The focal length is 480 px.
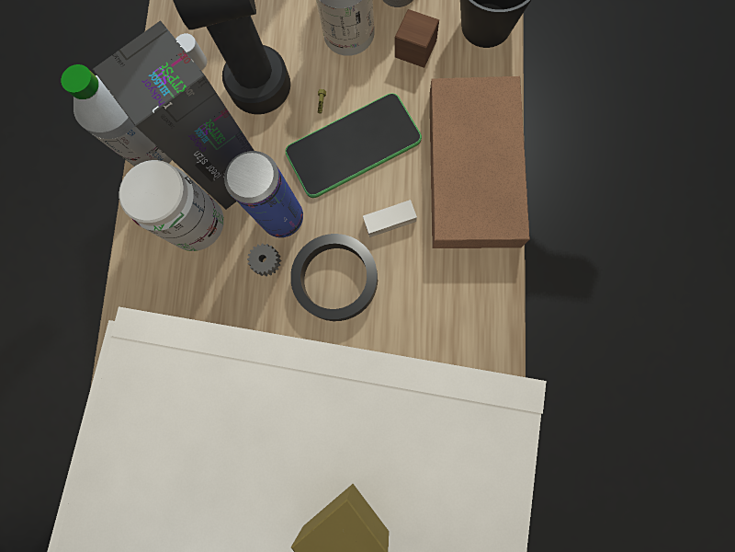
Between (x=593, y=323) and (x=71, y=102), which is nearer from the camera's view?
(x=593, y=323)

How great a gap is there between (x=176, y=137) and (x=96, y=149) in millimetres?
1046

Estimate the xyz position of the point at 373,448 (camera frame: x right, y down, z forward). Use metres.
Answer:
(0.003, 0.081, 0.226)

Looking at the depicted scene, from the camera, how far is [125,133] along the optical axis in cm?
52.3

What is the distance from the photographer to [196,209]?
0.508m

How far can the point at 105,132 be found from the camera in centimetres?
50.9

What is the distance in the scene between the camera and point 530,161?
1.213m

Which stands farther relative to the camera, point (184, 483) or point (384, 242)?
point (384, 242)

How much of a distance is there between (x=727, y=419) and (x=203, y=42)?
127.8 cm

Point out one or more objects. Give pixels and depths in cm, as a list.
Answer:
- block [390,218]: 56.3 cm
- box [478,163]: 54.7 cm

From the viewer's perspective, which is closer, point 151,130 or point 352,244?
point 151,130

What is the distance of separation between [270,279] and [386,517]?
0.392m

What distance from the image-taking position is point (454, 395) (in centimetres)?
22.7

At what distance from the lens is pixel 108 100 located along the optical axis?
494 millimetres

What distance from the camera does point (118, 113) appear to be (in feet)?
1.650

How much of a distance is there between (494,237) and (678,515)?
932 mm

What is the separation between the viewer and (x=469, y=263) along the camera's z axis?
22.26 inches

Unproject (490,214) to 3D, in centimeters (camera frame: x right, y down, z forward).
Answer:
(13.7, -6.8, 53.5)
